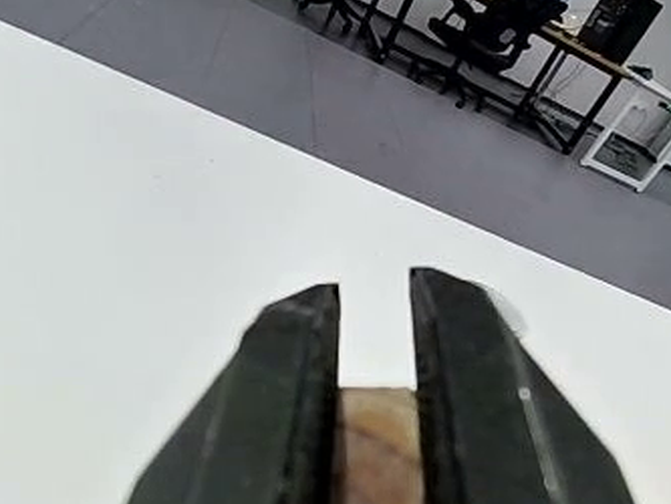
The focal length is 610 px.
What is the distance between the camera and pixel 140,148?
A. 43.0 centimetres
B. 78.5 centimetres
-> A.
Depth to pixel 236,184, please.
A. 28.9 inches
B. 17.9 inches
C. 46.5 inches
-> B.
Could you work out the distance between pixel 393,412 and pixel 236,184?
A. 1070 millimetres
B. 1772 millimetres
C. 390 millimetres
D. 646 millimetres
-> C.
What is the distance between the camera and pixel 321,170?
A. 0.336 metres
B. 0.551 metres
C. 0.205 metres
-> B.
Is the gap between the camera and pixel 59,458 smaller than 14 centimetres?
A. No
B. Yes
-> A.
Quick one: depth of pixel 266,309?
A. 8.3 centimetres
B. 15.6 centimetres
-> A.
